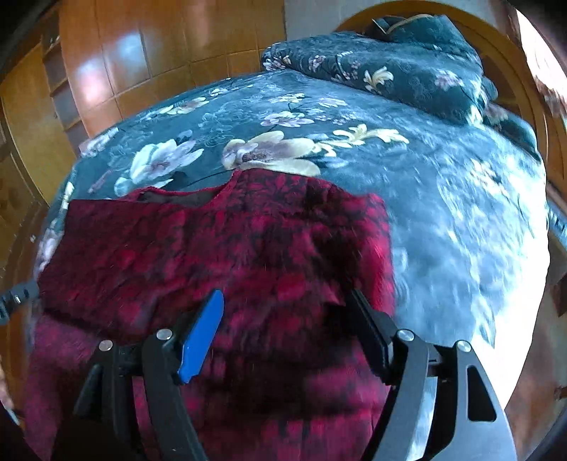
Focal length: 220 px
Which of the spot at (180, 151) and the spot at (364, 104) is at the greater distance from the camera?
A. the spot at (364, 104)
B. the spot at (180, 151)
A.
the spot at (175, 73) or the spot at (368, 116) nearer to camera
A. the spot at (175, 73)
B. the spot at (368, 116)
B.
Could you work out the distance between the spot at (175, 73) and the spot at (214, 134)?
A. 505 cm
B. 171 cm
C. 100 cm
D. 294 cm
B.
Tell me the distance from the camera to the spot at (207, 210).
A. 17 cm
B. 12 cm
A.
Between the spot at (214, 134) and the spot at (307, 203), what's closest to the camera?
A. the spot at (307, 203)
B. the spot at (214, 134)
A.
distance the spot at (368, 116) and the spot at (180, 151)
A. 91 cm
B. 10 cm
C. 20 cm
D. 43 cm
D.
